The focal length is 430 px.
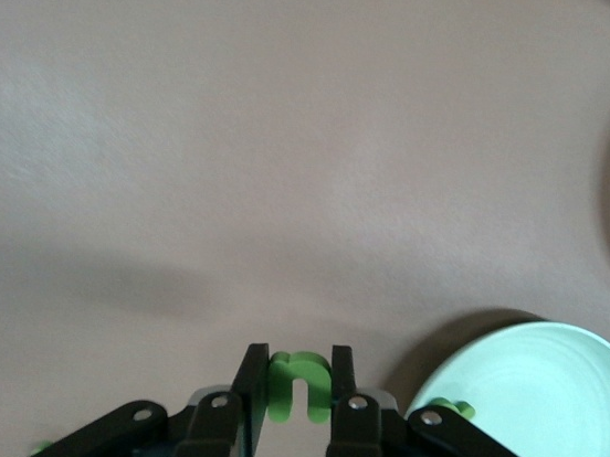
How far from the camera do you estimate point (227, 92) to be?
0.26 metres

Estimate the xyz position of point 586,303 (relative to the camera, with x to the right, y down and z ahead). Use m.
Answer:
(0.209, 0.055, 0.307)

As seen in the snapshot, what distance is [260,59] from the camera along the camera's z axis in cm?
25.8

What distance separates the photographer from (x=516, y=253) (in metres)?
0.29

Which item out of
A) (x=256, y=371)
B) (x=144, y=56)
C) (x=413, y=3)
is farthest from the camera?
(x=413, y=3)

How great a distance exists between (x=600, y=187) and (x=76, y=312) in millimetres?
361

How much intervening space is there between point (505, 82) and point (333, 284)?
0.597ft

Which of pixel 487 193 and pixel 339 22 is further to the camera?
pixel 487 193

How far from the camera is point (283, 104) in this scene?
0.858 feet

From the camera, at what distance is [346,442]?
3.84 inches

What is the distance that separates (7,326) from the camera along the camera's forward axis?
245 millimetres

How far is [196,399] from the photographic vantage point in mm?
128

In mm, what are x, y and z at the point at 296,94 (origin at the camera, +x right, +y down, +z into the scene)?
(-5, -83, 263)

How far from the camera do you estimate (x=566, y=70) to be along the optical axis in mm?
292

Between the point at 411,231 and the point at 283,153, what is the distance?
0.320 feet

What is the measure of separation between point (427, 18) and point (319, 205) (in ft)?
0.47

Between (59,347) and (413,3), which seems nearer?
(59,347)
